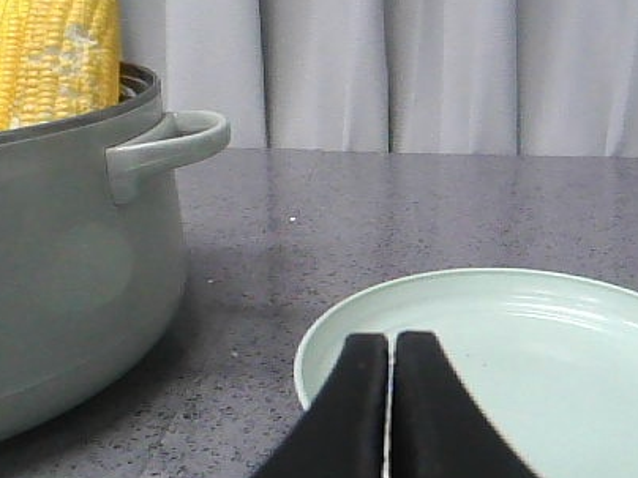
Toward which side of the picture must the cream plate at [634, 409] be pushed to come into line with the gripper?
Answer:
Left.
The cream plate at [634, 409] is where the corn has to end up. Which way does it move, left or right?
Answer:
Right.
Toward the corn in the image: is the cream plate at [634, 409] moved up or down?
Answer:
Up.
